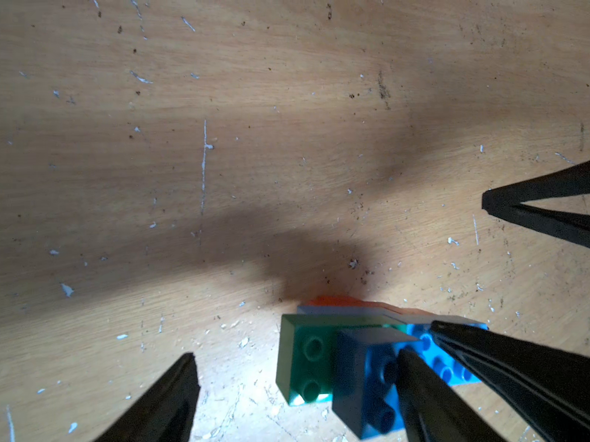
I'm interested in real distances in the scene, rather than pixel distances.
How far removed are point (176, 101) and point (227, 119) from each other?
0.110 feet

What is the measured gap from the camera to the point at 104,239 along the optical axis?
144 millimetres

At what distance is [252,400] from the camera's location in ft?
0.562

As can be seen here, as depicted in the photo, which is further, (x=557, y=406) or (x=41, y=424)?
(x=41, y=424)

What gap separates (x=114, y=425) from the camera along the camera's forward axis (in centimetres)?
6.1

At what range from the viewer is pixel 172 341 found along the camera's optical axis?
0.506ft

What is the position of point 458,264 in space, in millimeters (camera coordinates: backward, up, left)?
(-258, -42, -168)

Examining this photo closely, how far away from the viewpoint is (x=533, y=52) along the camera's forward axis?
0.340m

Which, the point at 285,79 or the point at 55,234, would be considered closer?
the point at 55,234

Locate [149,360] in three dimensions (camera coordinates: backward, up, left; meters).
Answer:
(-0.149, -0.080, 0.089)

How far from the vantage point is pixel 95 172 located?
0.144 meters

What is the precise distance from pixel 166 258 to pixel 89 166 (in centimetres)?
6.6

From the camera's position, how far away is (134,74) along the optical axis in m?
0.155

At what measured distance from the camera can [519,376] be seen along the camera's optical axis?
0.098 meters

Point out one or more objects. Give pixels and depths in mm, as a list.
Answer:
- long green brick [308,363]: 96 mm
- seated brick [362,383]: 86 mm

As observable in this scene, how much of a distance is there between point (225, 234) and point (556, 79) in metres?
0.501

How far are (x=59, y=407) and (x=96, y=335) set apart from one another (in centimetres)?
3.7
